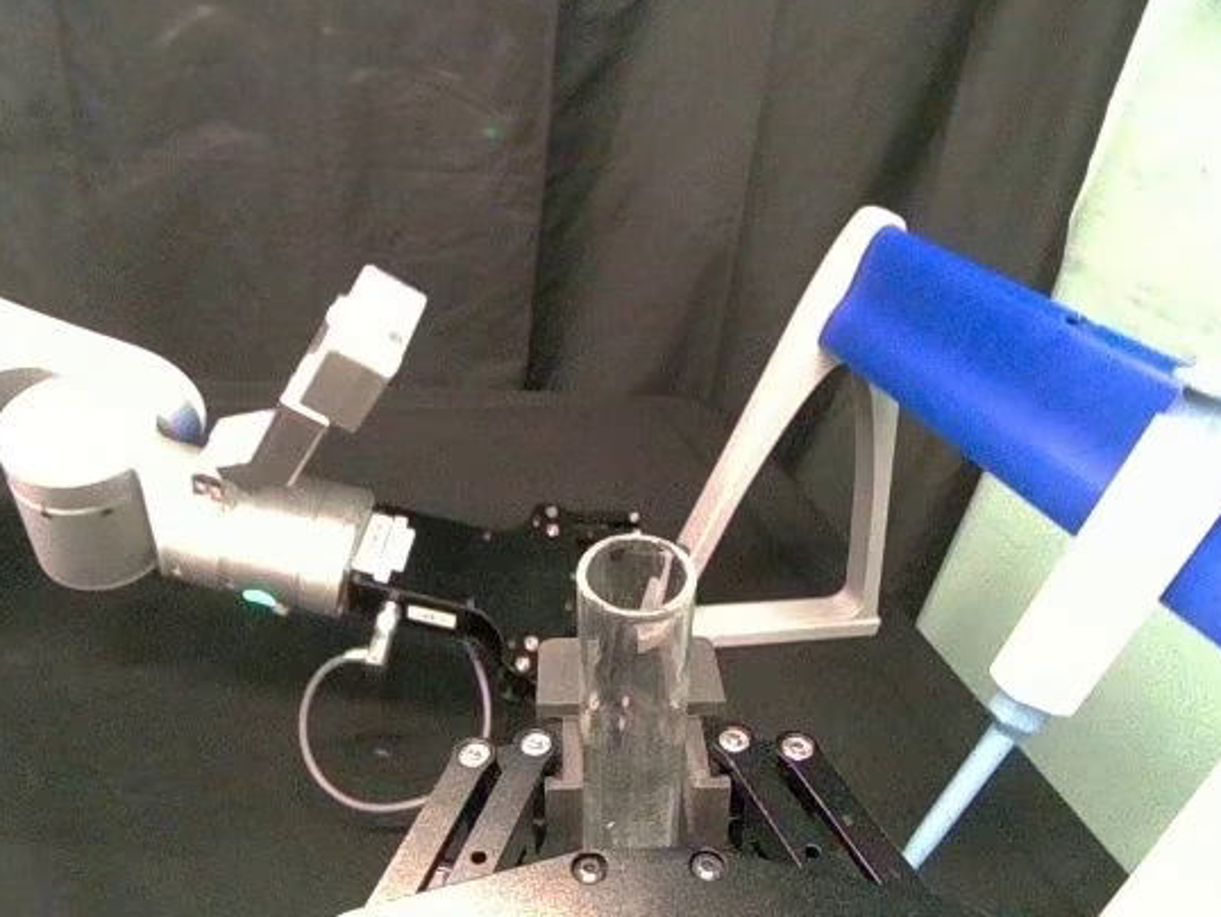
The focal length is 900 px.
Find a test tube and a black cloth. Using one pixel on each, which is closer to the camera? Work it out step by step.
Test tube: at (634, 577), depth ≈ 16.3 cm
Black cloth: at (57, 752), depth ≈ 41.6 cm
Compare the depths: 16.3 < 41.6
Closer to the camera: test tube
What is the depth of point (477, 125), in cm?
75.0
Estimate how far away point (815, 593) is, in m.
0.64
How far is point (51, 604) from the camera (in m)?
0.50
